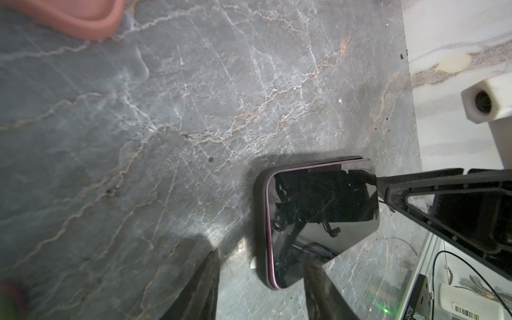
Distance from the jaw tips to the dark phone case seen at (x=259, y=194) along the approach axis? Roughly 3.0cm ahead of the tips.
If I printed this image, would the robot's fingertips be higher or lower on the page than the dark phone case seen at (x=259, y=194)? The robot's fingertips are lower in the image.
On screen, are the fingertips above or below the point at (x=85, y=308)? In the picture, the fingertips are above the point at (x=85, y=308).
